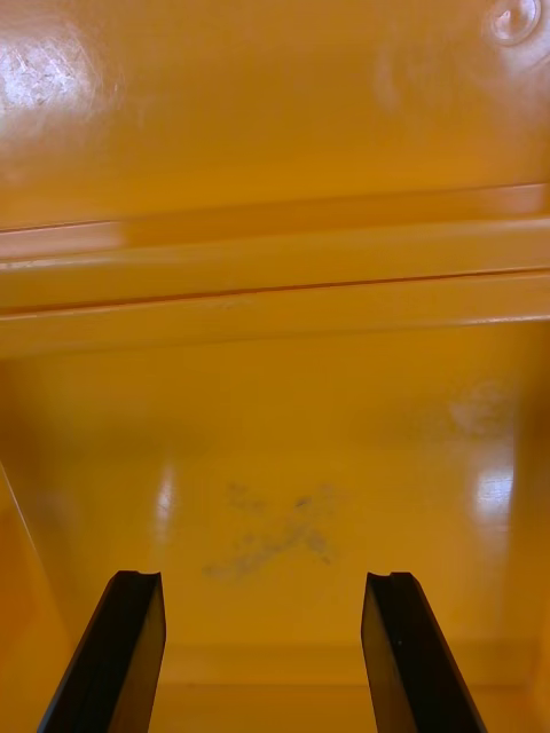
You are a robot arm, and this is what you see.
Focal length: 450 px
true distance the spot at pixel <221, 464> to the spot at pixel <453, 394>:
11.9 cm
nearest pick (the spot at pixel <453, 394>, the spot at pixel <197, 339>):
The spot at pixel <197, 339>
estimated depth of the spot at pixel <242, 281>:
13.2 cm
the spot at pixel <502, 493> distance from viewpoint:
23.3 cm
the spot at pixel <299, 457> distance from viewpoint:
23.1 cm
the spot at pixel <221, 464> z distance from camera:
23.5 cm
